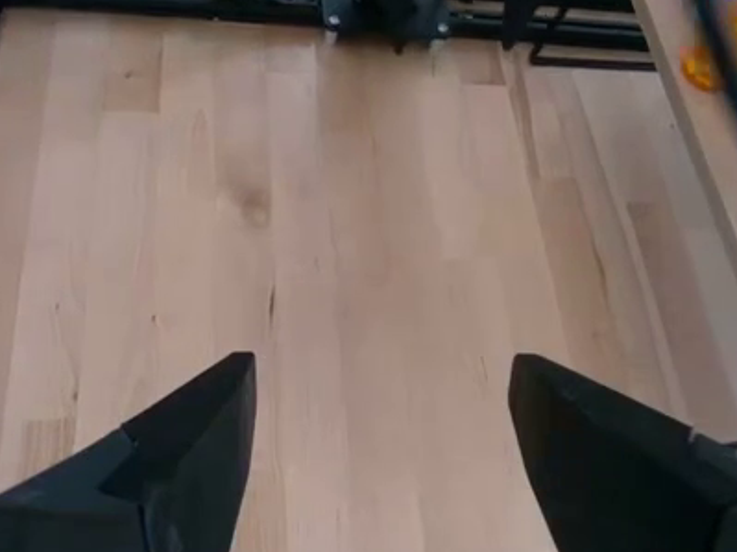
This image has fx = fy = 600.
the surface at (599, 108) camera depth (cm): 62.2
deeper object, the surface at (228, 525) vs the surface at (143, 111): surface at (143, 111)
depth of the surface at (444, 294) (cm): 49.4
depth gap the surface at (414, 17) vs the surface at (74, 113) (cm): 9.4
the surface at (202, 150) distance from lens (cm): 49.9
